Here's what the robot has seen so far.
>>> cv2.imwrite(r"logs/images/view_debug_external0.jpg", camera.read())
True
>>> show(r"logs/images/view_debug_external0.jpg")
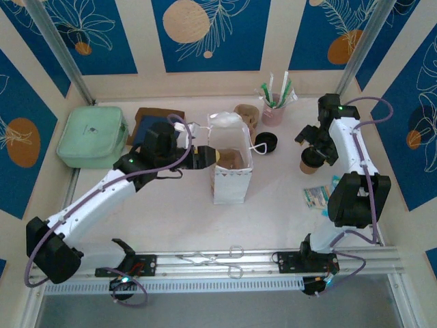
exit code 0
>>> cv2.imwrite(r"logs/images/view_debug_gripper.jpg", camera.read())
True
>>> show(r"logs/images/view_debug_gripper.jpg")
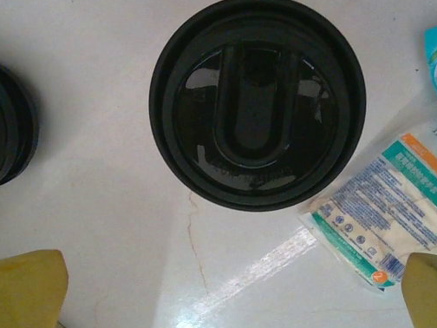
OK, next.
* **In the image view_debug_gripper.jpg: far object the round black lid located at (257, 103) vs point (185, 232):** point (185, 232)
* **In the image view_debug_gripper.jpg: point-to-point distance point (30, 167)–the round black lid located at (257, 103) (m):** 0.214
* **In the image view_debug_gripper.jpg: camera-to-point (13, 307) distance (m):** 0.077
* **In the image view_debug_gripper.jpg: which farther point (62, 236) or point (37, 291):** point (62, 236)
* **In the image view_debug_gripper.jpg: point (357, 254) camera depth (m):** 0.241
